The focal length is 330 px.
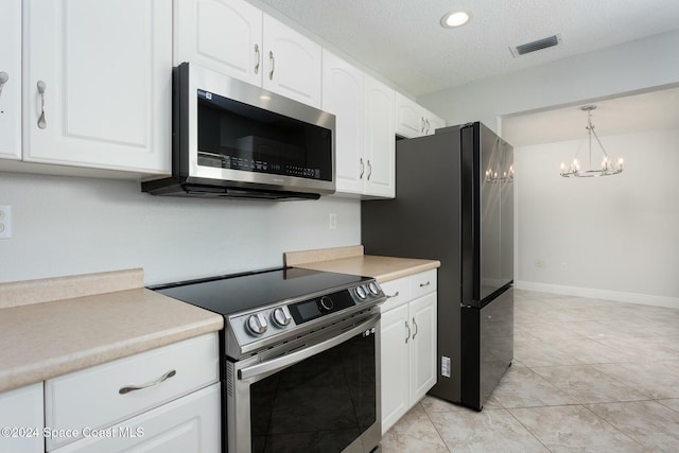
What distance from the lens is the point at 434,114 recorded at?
10.4 ft

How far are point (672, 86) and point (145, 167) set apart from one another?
3.26 metres

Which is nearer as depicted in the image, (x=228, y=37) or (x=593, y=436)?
(x=228, y=37)

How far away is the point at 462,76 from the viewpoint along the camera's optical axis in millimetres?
2973

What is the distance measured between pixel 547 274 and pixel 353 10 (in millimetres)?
5136

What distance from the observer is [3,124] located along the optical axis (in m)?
0.87

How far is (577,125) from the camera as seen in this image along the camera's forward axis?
14.1 feet

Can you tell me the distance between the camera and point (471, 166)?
202 cm

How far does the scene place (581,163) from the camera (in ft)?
16.9

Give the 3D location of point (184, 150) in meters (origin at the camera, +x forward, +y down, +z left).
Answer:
(1.18, -0.27, 0.55)

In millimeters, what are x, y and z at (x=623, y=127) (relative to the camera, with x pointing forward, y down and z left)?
(4406, -1298, -3734)

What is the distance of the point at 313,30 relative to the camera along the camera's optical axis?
2.26 metres

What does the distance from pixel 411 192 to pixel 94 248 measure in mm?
1777

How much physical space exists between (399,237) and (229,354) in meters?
1.60

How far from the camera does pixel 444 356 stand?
2.16m

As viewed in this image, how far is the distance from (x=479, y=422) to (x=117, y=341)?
195 centimetres

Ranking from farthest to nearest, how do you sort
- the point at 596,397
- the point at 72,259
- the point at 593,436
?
the point at 596,397
the point at 593,436
the point at 72,259

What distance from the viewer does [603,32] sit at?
2.26m

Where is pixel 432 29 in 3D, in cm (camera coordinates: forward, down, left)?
(222, -131, -62)

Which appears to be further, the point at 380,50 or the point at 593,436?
the point at 380,50

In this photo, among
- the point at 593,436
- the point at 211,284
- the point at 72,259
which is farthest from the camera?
the point at 593,436

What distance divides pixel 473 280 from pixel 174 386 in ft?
5.55

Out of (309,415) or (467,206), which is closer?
(309,415)
